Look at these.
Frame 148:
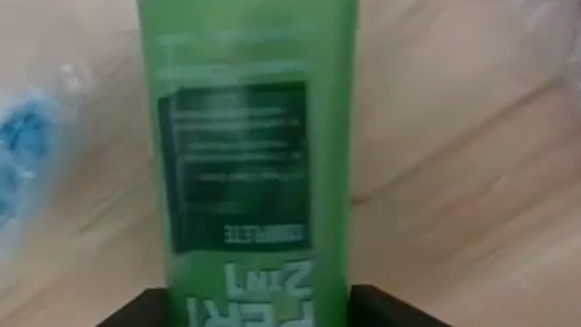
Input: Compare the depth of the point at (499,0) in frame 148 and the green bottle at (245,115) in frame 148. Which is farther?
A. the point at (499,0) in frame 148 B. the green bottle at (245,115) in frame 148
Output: A
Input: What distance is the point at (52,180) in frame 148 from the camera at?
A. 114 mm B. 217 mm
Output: A
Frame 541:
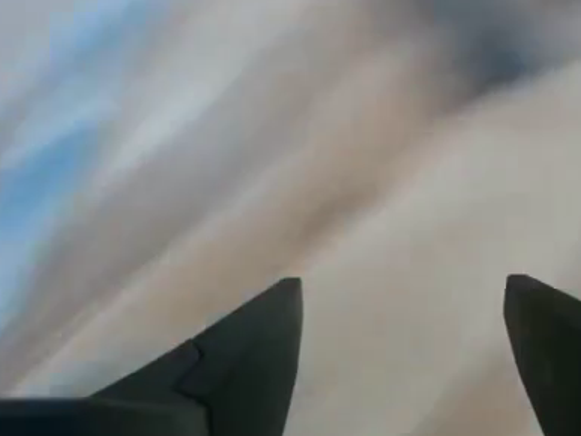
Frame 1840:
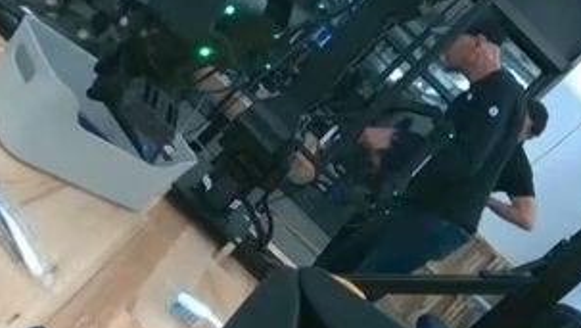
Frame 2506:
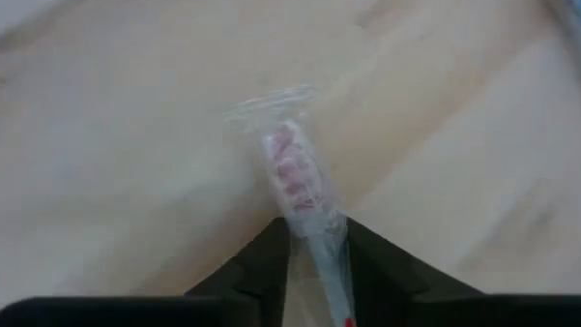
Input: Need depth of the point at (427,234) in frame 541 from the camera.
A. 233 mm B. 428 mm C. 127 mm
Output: A
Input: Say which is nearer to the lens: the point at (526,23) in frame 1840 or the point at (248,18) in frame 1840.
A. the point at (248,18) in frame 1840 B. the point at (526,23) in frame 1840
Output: A
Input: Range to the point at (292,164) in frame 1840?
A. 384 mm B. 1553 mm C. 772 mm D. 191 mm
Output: C
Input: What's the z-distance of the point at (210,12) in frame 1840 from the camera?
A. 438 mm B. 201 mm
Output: A
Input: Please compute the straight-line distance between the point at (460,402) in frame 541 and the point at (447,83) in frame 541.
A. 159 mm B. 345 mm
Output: A
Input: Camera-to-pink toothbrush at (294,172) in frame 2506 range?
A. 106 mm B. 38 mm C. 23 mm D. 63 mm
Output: A
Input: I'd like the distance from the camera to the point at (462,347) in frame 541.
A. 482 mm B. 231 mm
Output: B
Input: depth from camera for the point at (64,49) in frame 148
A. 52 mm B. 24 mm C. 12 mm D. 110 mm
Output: D
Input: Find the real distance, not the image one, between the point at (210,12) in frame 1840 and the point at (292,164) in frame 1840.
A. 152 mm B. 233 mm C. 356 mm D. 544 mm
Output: C
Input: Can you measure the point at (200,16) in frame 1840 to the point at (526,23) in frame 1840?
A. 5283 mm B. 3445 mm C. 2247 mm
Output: A
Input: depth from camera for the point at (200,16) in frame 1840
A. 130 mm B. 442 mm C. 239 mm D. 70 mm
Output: B
